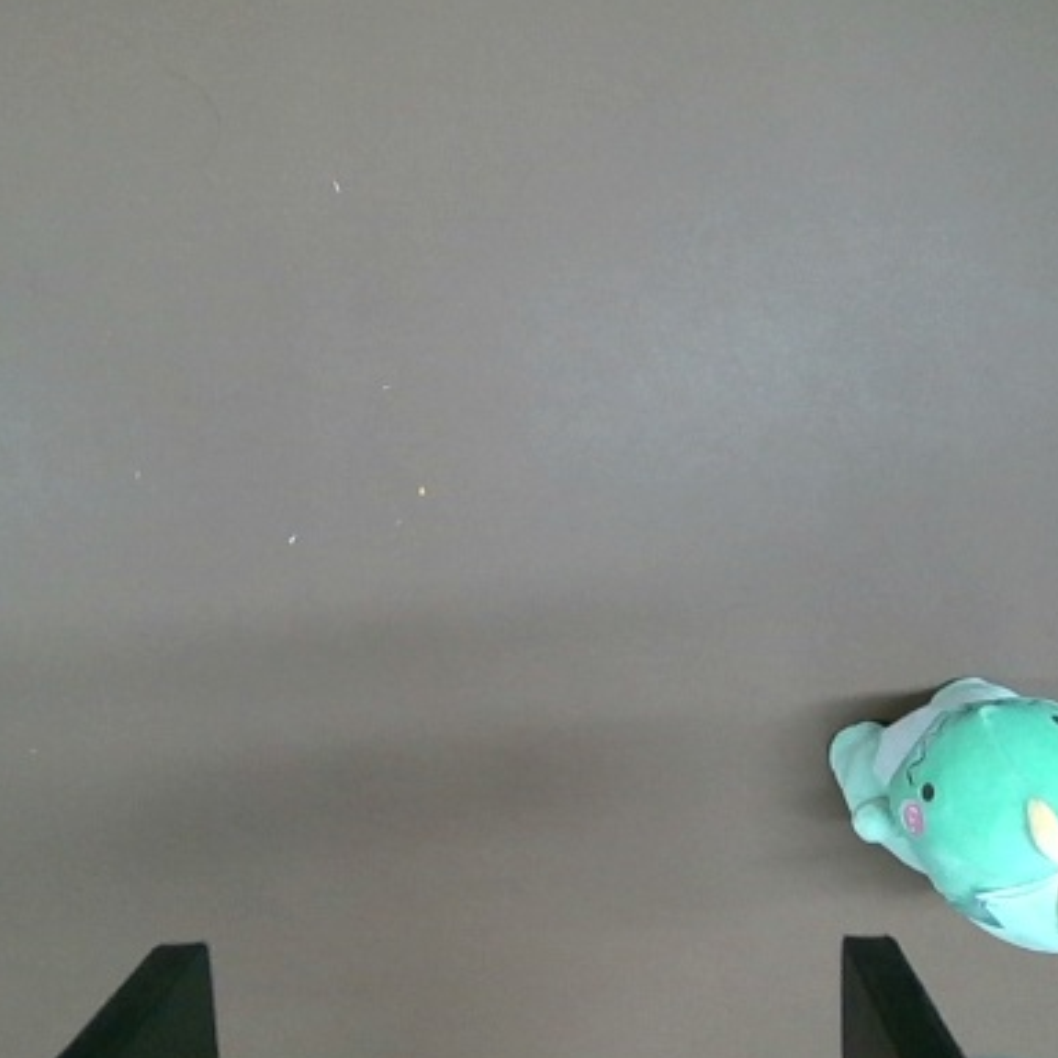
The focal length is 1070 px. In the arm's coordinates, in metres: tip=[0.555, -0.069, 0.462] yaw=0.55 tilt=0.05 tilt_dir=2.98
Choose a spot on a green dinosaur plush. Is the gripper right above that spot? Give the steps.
Green dinosaur plush: pixel (993, 819)
Spot straight below the gripper: (603, 608)
Error right in the image: about 0.170 m
Error up in the image: about -0.073 m
Image right, in the arm's axes = (cos(yaw), sin(yaw)) = (cos(0.55), sin(0.55)) = (0.853, 0.523)
Image up, in the arm's axes = (-sin(yaw), cos(yaw)) = (-0.523, 0.853)
Move = error right * image right + error up * image up = 0.170 * (0.853, 0.523) + (-0.073) * (-0.523, 0.853) = (0.183, 0.027) m
Target = tip + move = (0.555, -0.069) + (0.183, 0.027) = (0.738, -0.042) m
Distance to move = sqrt(0.183^2 + 0.027^2) = 0.185 m
Lined up (within 0.02 m)? 0.185 >= 0.02, so no
